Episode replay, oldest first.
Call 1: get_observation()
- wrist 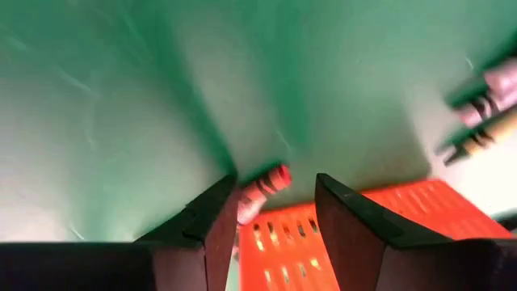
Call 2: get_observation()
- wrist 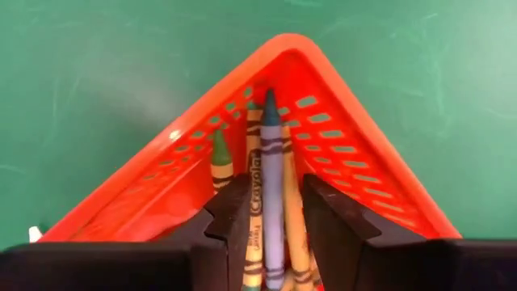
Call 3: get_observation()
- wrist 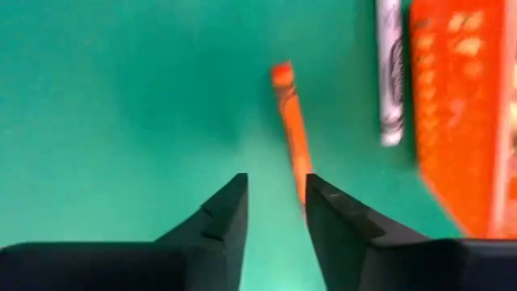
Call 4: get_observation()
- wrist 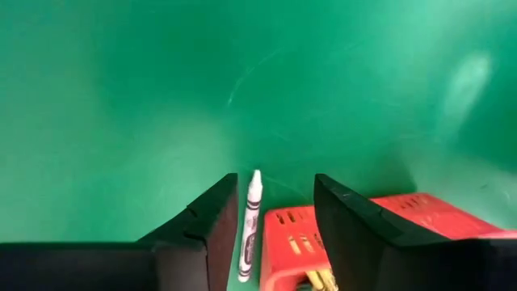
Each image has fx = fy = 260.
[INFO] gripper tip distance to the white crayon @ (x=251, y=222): 7 centimetres
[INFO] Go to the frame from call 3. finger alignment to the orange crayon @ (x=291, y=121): 1 centimetre right, then 2 centimetres up
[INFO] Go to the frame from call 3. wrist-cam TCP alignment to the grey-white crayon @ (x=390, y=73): 5 centimetres right, then 4 centimetres up
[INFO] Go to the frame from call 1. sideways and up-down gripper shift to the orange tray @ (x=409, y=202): 7 centimetres right, then 2 centimetres down
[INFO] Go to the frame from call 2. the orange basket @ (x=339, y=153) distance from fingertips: 3 centimetres
